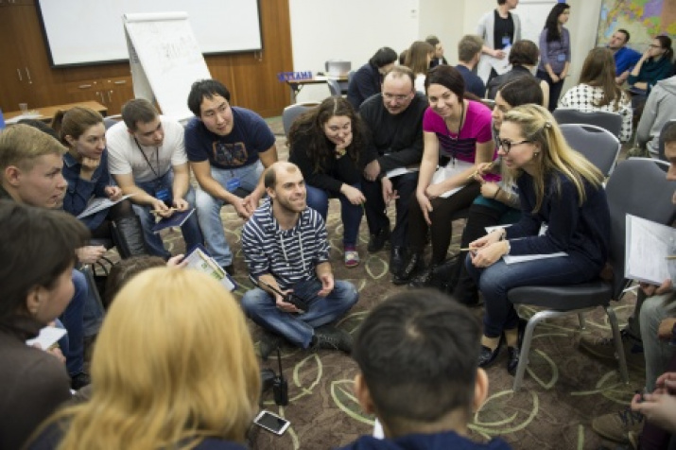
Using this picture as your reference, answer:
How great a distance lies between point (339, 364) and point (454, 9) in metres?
6.62

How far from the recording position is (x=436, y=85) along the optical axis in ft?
8.23

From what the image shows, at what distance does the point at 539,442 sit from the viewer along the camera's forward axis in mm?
1693

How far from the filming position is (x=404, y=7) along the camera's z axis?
696cm

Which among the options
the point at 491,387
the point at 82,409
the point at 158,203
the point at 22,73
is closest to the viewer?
the point at 82,409

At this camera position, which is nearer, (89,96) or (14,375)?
(14,375)

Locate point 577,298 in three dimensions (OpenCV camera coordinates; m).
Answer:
(0.90, 0.27, 1.75)

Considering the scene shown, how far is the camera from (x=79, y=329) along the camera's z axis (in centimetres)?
200

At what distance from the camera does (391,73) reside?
9.27ft

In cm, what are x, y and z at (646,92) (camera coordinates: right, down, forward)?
(362, -156, 548)

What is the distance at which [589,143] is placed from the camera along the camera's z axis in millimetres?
2295

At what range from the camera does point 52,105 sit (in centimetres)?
566

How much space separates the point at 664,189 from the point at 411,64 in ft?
9.58

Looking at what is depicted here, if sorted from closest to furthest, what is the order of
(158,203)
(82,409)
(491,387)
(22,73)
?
(82,409)
(491,387)
(158,203)
(22,73)

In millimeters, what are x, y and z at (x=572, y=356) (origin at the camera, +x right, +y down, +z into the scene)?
(1061, 597, 2113)

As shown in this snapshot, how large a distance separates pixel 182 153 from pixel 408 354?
2.43m

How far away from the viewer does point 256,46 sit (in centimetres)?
675

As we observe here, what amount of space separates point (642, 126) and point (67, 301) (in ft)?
12.6

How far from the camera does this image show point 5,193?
1.91 metres

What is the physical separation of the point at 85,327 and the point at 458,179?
212 cm

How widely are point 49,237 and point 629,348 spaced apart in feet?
7.46

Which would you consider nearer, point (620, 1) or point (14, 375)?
point (14, 375)

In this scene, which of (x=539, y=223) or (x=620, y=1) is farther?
(x=620, y=1)
